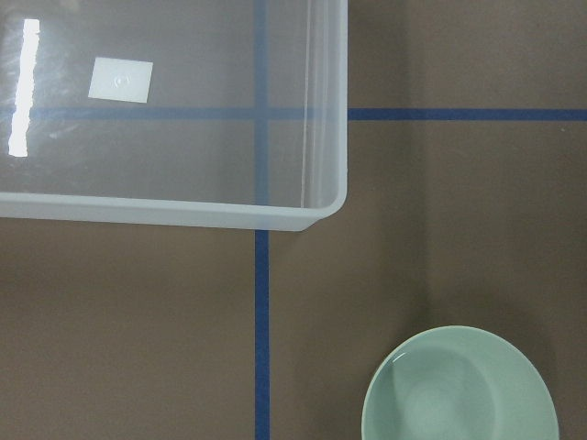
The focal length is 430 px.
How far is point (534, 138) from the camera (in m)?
0.34
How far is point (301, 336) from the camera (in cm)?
30.0
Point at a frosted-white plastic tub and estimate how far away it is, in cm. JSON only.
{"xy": [235, 142], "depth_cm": 32.5}
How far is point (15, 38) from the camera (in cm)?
33.3
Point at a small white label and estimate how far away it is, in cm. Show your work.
Pixel: (119, 80)
Opposite edges: (92, 77), (149, 83)
Size in pixels = √((149 - 92)² + (83 - 77)²) = 57 px
True size ≈ 4.5 cm
Distance from the camera = focal length × true size / size in pixels = 430 × 4.5 / 57 = 33.9 cm
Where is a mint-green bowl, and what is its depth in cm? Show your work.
Pixel: (455, 382)
Opposite edges: (371, 383), (544, 383)
Size in pixels = 544 - 371 = 173 px
True size ≈ 10.9 cm
Distance from the camera = focal length × true size / size in pixels = 430 × 10.9 / 173 = 27.1 cm
